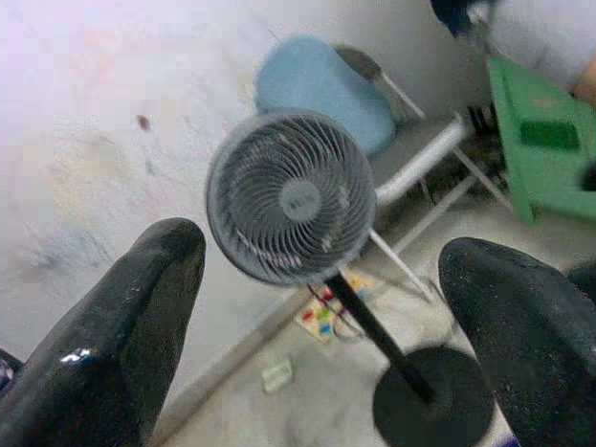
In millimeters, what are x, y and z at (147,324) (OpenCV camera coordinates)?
(-26, 17, 68)

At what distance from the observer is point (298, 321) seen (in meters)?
1.353

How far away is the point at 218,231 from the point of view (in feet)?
1.745

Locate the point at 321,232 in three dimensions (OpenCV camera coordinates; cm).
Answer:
(3.6, 1.3, 59.0)

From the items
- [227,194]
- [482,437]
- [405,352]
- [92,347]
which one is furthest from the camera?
[405,352]

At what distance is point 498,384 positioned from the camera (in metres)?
0.079

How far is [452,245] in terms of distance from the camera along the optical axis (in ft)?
0.318

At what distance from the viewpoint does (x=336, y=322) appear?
1245 mm

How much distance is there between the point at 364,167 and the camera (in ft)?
1.965

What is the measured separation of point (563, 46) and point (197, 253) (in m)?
0.778

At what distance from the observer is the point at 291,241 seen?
578 mm

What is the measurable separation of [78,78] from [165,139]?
26.0cm

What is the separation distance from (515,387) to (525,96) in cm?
99.4

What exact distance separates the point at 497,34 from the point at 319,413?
0.978 meters

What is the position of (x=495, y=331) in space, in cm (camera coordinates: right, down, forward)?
(4.0, 2.2, 7.9)

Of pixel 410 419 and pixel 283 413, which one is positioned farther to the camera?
pixel 283 413

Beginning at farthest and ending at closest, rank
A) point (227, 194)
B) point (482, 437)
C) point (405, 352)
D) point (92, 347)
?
point (405, 352)
point (482, 437)
point (227, 194)
point (92, 347)

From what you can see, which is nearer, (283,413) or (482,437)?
(482,437)

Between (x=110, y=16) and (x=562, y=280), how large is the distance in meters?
1.218

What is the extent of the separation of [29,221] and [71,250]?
129mm

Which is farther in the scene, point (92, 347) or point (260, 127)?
point (260, 127)

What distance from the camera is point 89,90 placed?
1041mm

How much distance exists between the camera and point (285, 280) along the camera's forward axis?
56.9 cm
